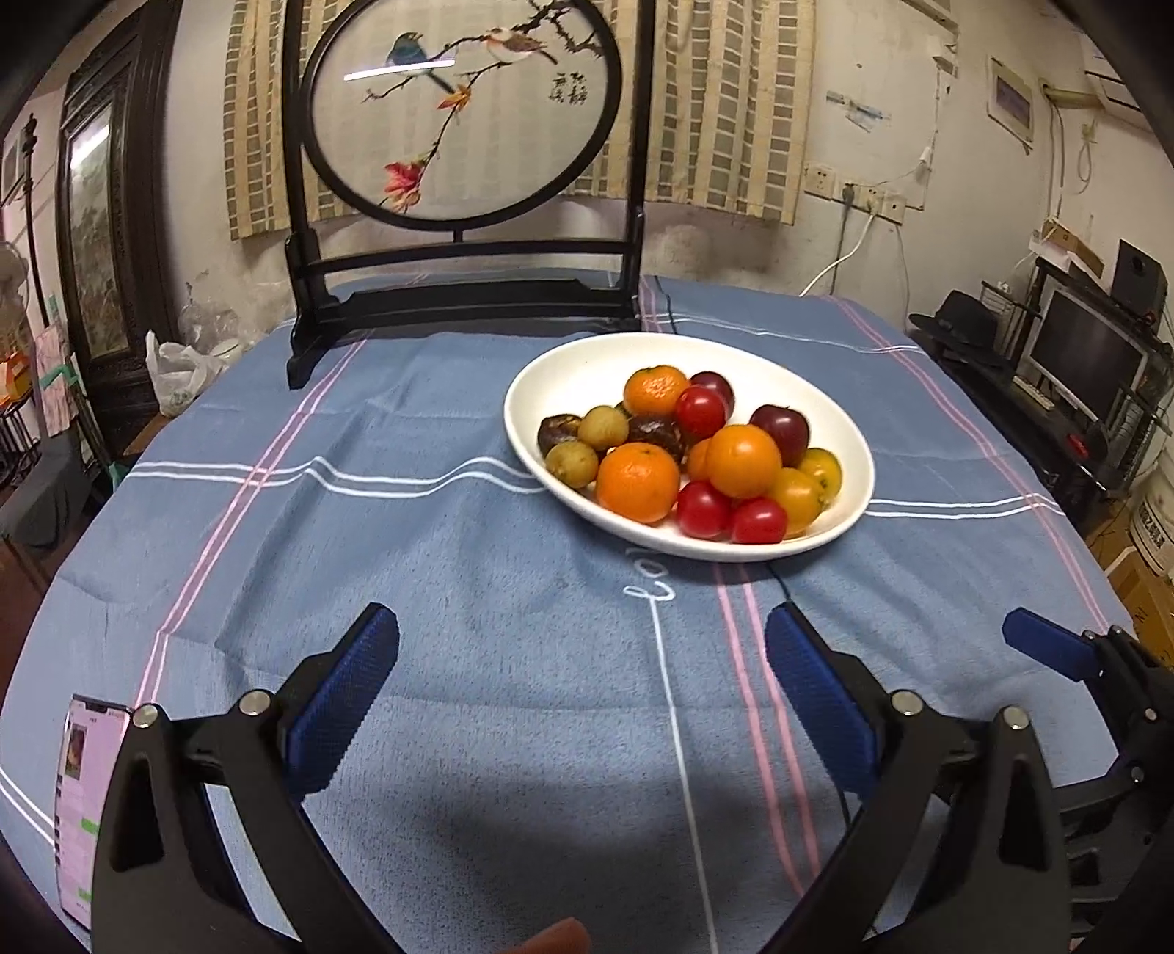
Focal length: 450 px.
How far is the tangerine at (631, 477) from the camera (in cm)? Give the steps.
True span ≈ 4.3 cm
Opposite edges: (599, 465), (677, 495)
Span in pixels = √((677 − 599)² + (495 − 465)²) = 84 px
Depth = focal length × true span ÷ span in pixels = 450 × 4.3 ÷ 84 = 23.0 cm
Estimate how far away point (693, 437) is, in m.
0.256
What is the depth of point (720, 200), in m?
0.787
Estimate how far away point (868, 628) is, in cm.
20.1
